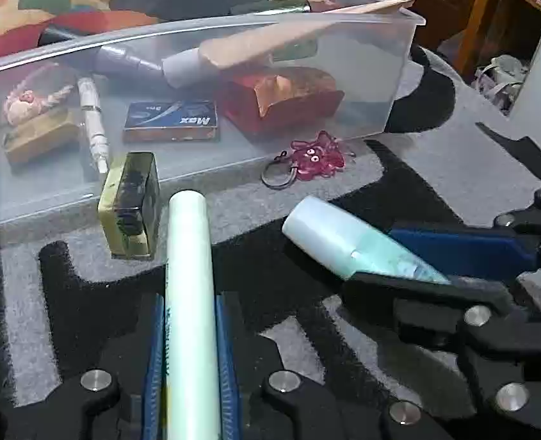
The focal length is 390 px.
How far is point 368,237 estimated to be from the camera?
13.3cm

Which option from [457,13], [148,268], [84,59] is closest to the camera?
[84,59]

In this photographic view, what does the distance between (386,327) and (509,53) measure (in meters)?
1.774

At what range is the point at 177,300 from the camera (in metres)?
0.113

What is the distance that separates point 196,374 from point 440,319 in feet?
0.222

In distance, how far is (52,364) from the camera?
10.5cm

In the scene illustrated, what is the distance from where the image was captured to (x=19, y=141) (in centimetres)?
12.0

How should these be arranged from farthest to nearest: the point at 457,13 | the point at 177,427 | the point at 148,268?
1. the point at 457,13
2. the point at 148,268
3. the point at 177,427

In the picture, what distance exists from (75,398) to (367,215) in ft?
0.457

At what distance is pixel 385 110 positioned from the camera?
213 mm

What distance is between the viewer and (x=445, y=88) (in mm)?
286

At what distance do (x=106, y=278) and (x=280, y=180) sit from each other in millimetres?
90

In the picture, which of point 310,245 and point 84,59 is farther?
point 310,245

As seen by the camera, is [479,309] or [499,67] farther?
[499,67]

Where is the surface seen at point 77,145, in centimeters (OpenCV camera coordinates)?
(-7.3, -2.9, 13.5)

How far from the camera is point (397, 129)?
0.234 metres

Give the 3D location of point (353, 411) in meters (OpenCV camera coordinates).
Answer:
(0.019, 0.041, 0.077)

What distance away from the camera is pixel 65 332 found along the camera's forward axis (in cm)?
11.4

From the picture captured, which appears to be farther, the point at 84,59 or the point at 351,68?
the point at 351,68

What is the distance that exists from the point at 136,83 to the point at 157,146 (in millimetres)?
32

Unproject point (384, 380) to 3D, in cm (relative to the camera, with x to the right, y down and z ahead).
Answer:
(3.9, 5.2, 11.8)

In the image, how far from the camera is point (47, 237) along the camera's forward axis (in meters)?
0.141
